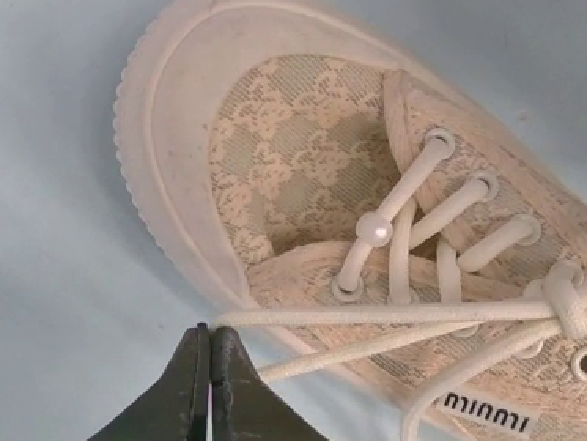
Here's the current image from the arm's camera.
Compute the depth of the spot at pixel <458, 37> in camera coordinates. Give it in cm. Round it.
22 centimeters.

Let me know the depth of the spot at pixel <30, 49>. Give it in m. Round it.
0.21 meters.

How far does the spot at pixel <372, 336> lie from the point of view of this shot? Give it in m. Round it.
0.17 meters.

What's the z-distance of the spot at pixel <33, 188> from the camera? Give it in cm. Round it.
21 centimeters.

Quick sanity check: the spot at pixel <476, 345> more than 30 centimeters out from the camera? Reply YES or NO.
NO.

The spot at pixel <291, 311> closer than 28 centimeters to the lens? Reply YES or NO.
YES.

